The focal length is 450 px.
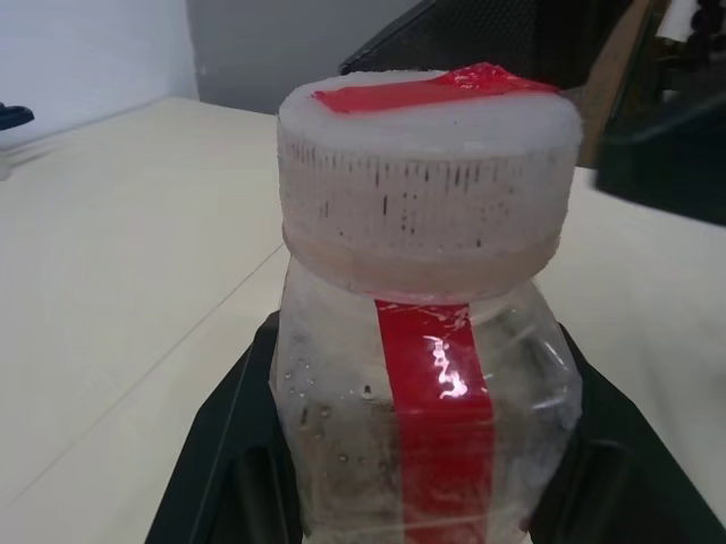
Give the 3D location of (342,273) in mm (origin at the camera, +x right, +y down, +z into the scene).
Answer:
(-3, 0, 60)

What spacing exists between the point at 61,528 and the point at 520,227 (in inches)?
9.28

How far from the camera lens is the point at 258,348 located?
0.072 meters

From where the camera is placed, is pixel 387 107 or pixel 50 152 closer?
pixel 387 107

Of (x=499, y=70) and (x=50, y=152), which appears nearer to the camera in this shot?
(x=499, y=70)

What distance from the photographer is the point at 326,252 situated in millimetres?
59

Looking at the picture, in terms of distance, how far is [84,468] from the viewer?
0.215 metres

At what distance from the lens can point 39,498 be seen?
20.3cm

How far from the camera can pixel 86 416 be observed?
23.8cm

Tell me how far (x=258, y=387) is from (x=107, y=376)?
23.9cm

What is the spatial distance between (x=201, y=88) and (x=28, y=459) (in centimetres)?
68.3

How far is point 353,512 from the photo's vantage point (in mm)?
63

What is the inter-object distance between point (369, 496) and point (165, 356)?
0.248 meters

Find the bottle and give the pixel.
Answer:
[424, 373]

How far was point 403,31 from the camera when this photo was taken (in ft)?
0.293

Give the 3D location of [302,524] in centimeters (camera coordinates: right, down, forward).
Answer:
(-0.9, 3.7, 6.6)

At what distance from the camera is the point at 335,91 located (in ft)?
0.207

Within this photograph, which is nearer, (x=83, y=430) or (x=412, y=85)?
(x=412, y=85)
